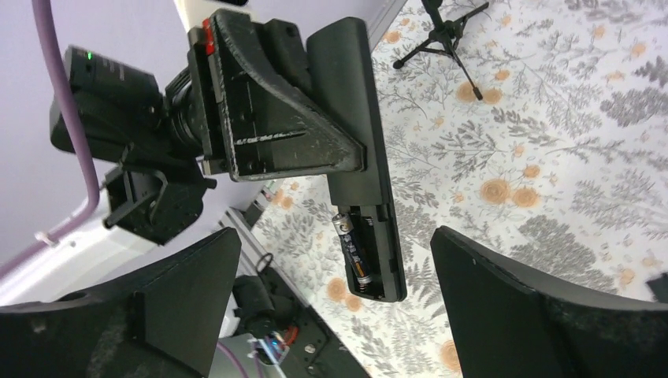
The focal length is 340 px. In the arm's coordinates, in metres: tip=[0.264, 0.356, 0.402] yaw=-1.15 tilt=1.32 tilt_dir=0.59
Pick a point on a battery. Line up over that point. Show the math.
Battery: pixel (342, 220)
Spot straight below the gripper: (377, 251)
Error right in the image ≈ -0.015 m
Error up in the image ≈ 0.017 m
Image right, in the arm's axes = (cos(yaw), sin(yaw)) = (cos(-1.15), sin(-1.15)) = (0.408, -0.913)
Image up, in the arm's axes = (-sin(yaw), cos(yaw)) = (0.913, 0.408)
Move = error right × image right + error up × image up = -0.015 × (0.408, -0.913) + 0.017 × (0.913, 0.408) = (0.009, 0.021) m
Goal = tip + move = (0.264, 0.356) + (0.009, 0.021) = (0.273, 0.377) m
Length of the move = √(0.009² + 0.021²) = 0.023 m
Lined up before moving (within 0.02 m)? 0.023 ≥ 0.02, so no
